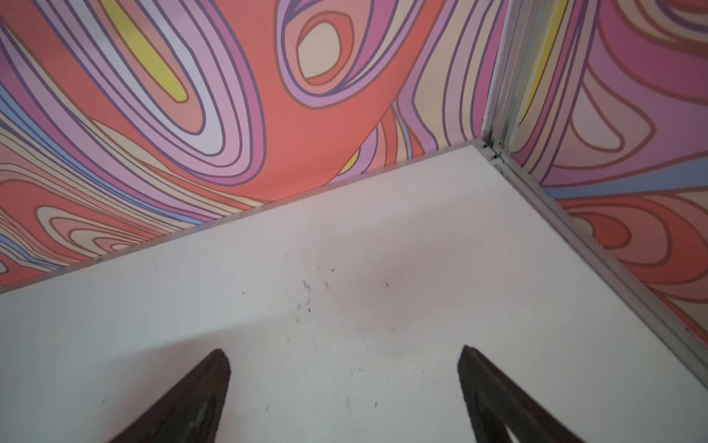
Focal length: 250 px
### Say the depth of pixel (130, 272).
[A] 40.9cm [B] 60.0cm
[A]

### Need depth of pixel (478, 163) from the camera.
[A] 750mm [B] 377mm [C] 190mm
[B]

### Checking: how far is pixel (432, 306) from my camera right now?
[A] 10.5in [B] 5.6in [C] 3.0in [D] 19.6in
[A]

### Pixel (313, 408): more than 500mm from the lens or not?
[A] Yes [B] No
[B]

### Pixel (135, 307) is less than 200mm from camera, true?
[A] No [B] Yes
[A]

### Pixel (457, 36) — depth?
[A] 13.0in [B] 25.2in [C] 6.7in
[A]

